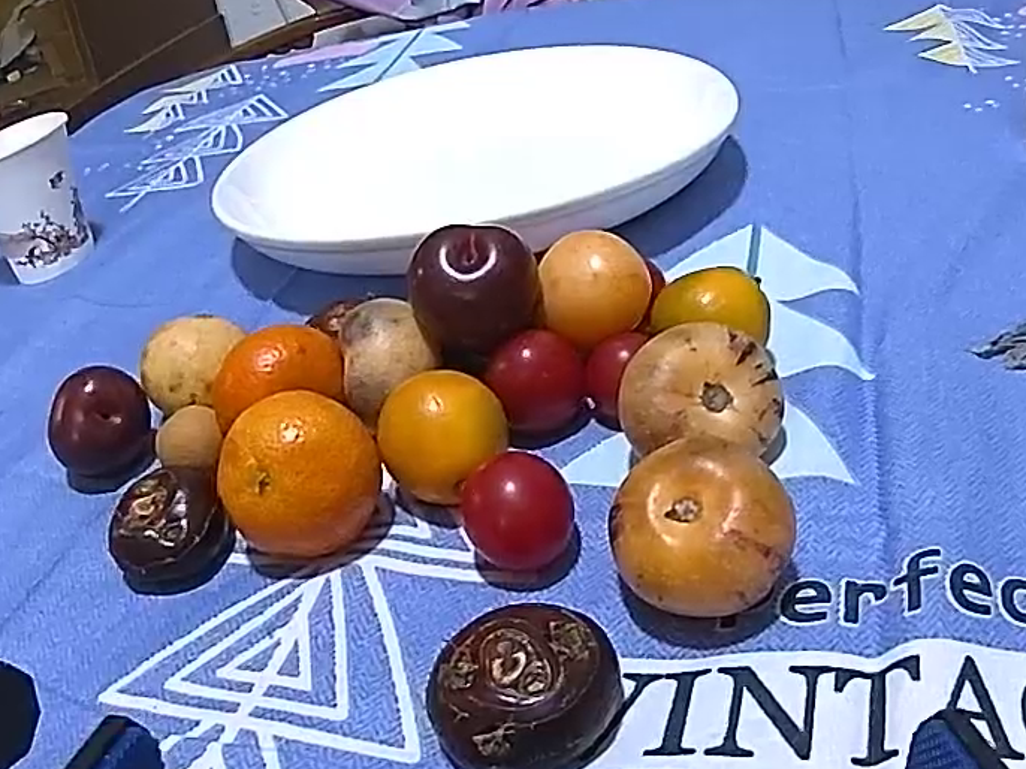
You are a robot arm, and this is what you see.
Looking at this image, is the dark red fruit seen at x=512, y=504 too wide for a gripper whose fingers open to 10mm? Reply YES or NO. YES
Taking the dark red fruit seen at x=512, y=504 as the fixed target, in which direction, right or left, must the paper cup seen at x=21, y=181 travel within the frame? Right
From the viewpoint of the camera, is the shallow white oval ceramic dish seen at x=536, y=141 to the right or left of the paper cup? Right
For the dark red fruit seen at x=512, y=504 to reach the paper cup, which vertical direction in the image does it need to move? Up
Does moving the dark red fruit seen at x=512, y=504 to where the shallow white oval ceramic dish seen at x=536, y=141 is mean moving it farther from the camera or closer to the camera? Farther
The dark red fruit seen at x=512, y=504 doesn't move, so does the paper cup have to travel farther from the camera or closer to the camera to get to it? Closer
